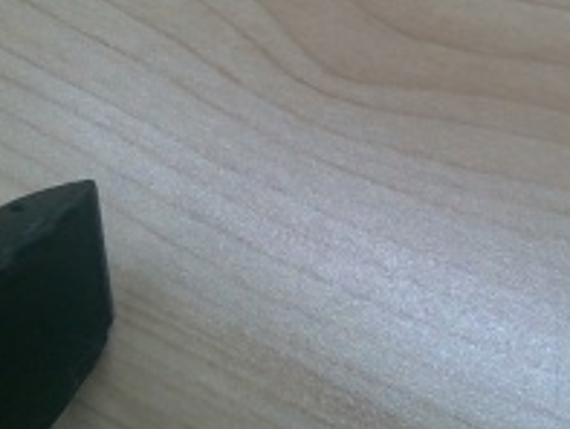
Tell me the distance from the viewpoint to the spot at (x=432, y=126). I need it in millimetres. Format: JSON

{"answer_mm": 108}

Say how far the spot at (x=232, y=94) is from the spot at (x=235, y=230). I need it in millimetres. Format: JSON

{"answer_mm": 26}

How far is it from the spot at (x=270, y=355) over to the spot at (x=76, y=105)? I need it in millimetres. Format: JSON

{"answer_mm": 58}

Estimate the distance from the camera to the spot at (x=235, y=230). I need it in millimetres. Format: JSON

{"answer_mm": 105}

